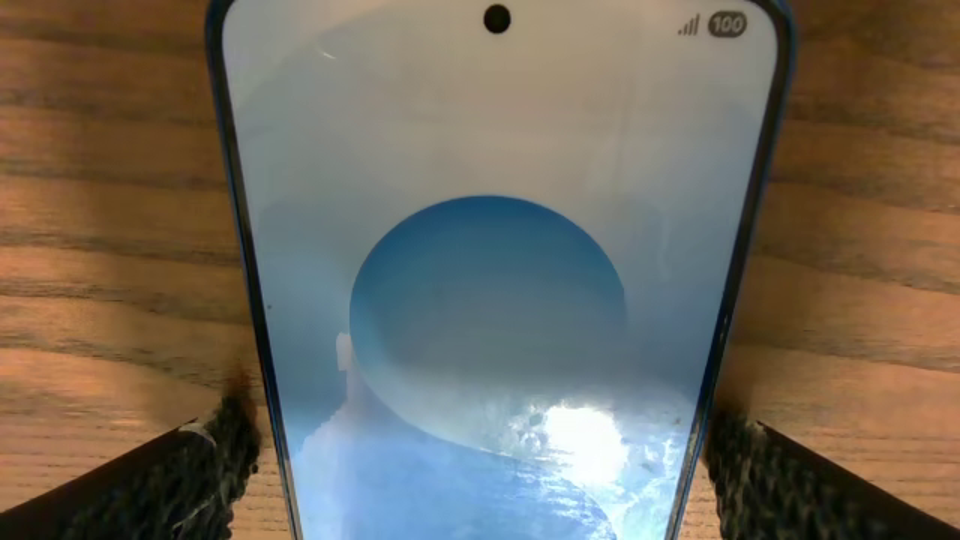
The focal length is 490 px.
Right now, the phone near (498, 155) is 5.7 cm from the gripper tips.
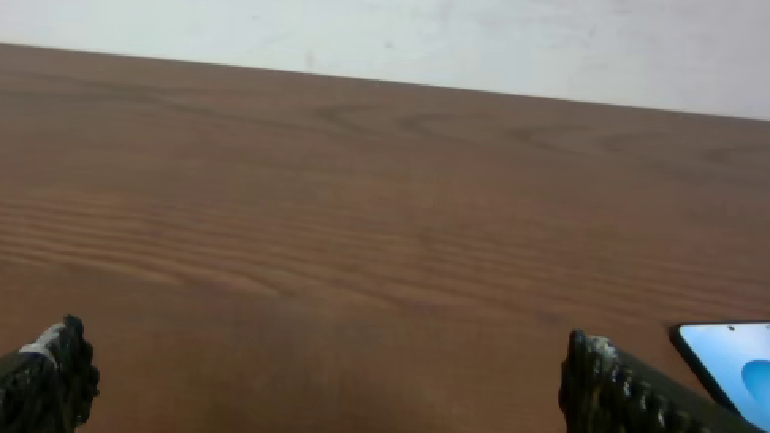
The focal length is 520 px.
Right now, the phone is 31.8 cm from the gripper tips.
